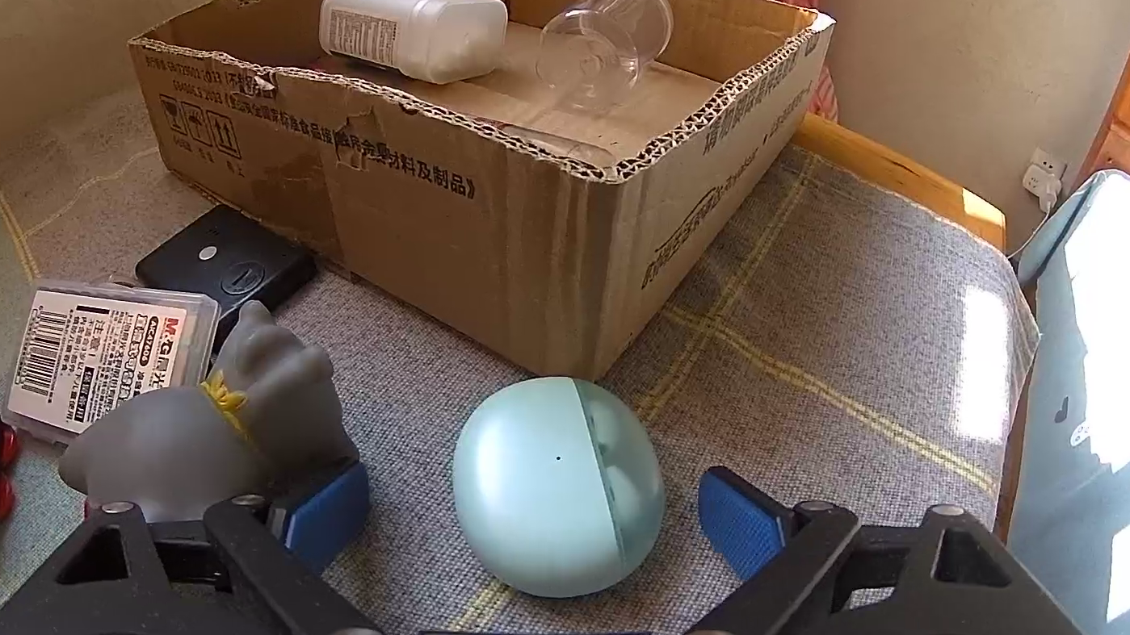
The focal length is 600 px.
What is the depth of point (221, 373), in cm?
13.3
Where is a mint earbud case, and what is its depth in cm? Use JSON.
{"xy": [556, 486], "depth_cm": 13.0}
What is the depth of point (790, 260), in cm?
23.0
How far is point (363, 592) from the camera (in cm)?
13.5
